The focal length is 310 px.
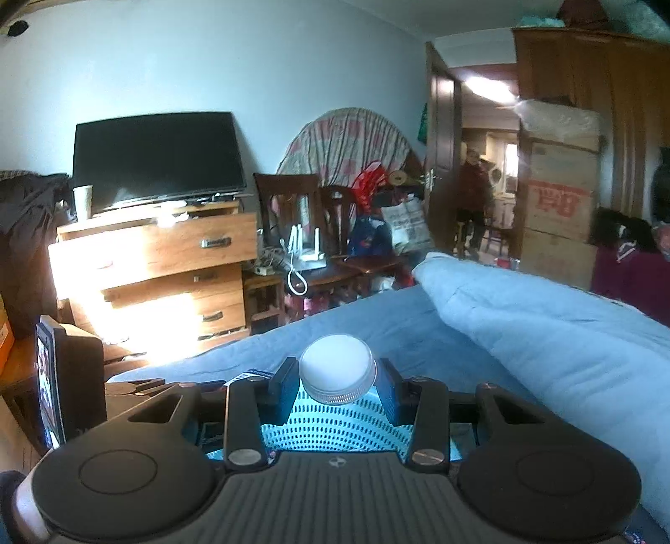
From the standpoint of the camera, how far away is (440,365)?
0.73 metres

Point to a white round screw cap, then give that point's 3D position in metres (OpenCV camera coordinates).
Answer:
(337, 368), at (-0.001, 0.032, 0.123)

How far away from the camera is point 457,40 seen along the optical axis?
76.87 inches

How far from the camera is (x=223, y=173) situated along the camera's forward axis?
55.58 inches

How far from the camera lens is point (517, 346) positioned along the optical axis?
0.63 metres

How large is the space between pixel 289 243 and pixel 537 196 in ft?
4.66

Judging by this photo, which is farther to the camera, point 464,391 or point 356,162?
point 356,162

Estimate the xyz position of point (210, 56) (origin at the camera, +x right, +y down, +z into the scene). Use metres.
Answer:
(-0.737, -1.332, 1.286)

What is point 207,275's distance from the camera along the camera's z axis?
126.9 centimetres

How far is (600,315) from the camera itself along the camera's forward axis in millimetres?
561

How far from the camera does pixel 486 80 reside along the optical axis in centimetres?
218.8

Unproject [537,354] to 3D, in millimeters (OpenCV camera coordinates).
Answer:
(437, 141, 577)

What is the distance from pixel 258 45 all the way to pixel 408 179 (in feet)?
4.72

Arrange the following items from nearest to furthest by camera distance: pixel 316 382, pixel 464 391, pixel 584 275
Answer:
pixel 316 382, pixel 464 391, pixel 584 275

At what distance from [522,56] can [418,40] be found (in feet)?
3.79

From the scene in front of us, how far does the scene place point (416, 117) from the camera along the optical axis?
7.807ft

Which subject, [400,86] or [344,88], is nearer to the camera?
[344,88]

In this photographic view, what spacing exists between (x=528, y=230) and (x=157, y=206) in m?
1.84
